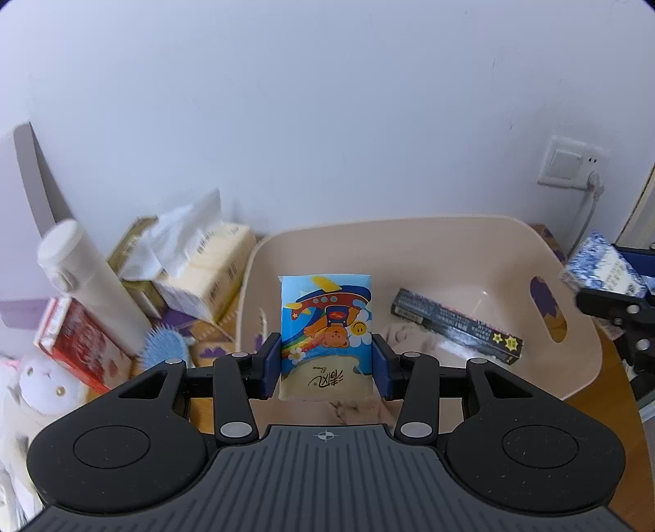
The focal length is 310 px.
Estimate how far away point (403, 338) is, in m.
0.335
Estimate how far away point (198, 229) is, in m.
0.357
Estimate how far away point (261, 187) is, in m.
0.385
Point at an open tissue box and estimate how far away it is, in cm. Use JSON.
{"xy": [205, 270], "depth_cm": 33.8}
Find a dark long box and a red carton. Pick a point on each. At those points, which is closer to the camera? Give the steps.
Dark long box: pixel (457, 325), depth ≈ 32.4 cm
Red carton: pixel (78, 342), depth ≈ 22.3 cm
Comparison: 22.3 < 32.4
Answer: red carton
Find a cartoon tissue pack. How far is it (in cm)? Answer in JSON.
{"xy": [326, 327], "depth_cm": 12.7}
